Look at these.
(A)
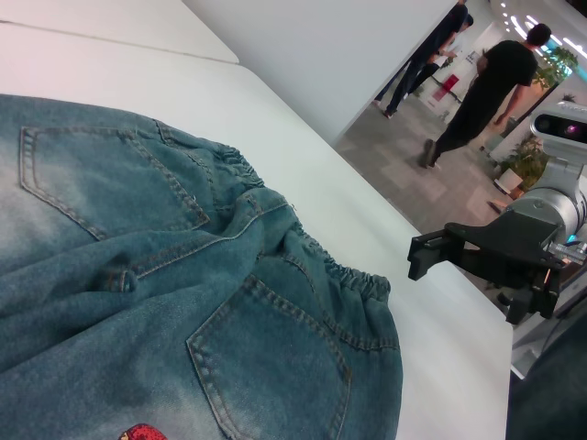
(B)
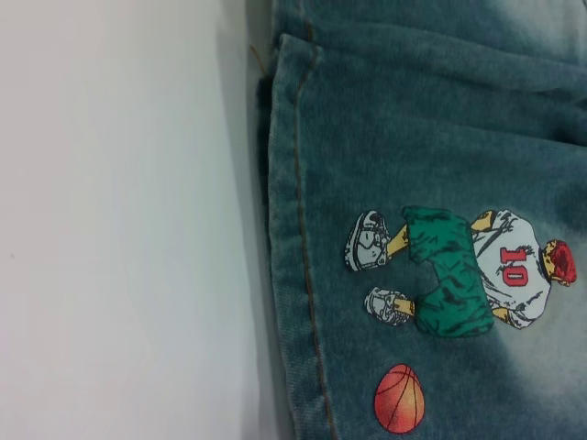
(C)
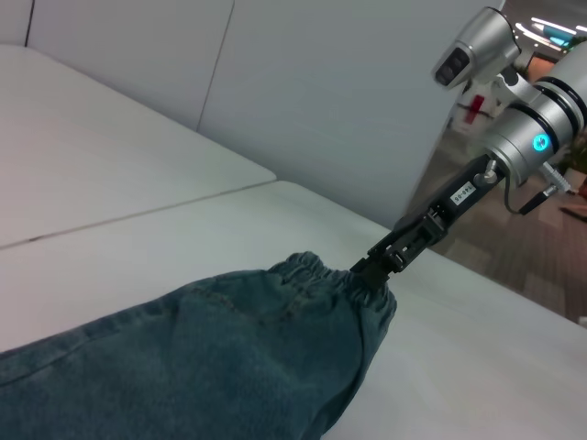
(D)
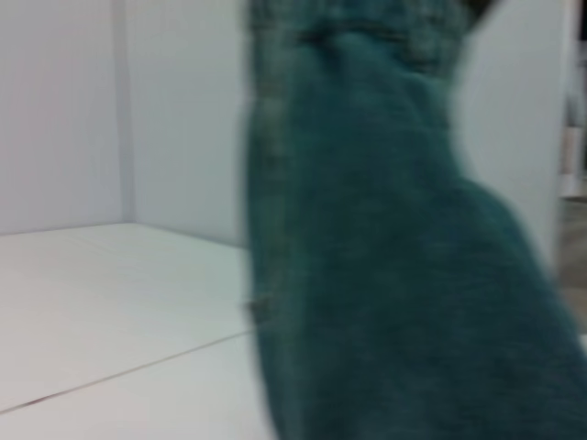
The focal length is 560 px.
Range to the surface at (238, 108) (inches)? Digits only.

34.3

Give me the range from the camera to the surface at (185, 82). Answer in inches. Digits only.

36.4

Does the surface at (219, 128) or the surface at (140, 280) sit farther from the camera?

surface at (219, 128)

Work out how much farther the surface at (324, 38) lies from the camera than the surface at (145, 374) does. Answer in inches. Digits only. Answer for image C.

18.4

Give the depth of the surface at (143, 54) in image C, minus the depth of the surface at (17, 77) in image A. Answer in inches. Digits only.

19.6

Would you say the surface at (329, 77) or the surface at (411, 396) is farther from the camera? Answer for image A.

surface at (329, 77)

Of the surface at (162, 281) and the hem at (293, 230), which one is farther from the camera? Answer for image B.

hem at (293, 230)

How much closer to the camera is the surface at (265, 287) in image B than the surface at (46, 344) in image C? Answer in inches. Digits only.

5.3

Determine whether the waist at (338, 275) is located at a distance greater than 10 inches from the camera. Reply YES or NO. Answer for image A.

YES

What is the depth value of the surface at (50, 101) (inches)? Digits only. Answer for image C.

31.3

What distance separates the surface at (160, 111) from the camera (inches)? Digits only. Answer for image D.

38.3

